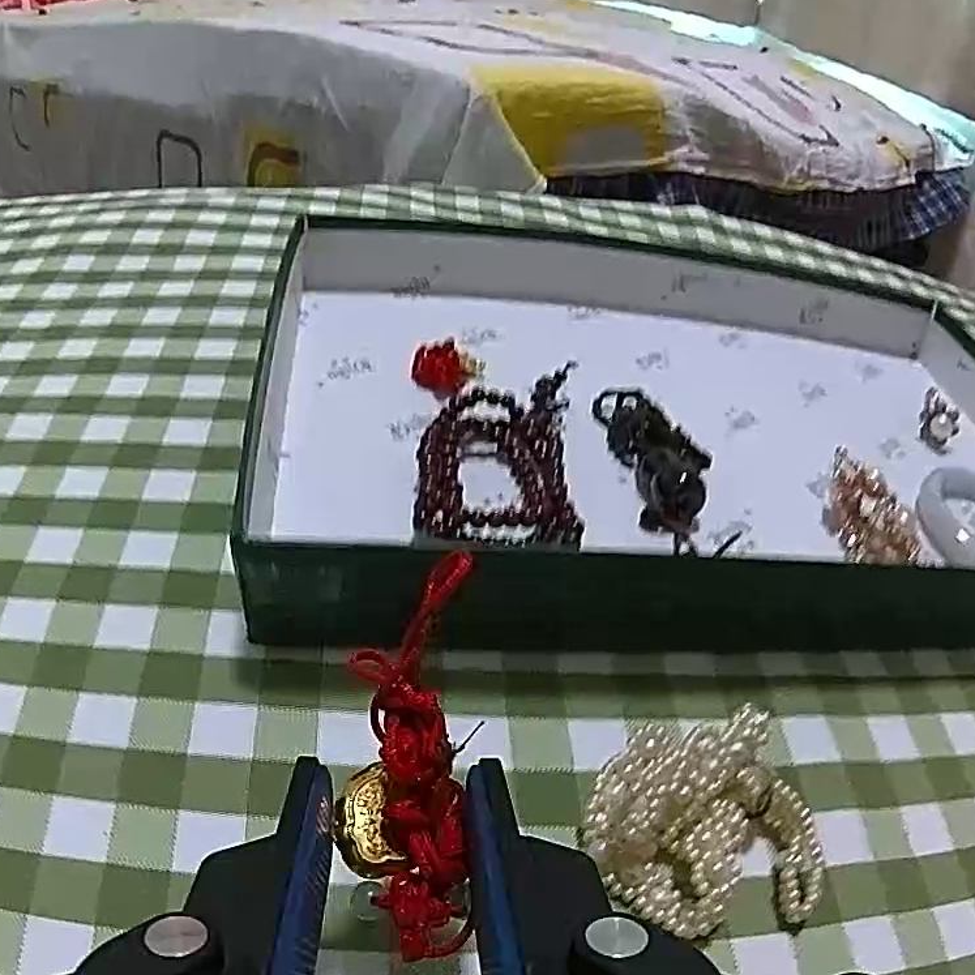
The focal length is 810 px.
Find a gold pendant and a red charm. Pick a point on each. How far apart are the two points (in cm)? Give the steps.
Gold pendant: pixel (359, 825), depth: about 12.3 cm
Red charm: pixel (424, 807), depth: about 12.1 cm
Offset across the image: about 1.1 cm
Depth offset = 12.3 - 12.1 = 0.2 cm
Distance = sqrt(offset across the image^2 + depth offset^2) = sqrt(1.1^2 + 0.2^2) = 1.1 cm
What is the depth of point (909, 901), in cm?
15.0
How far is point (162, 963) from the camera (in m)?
0.073
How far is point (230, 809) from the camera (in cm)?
16.2
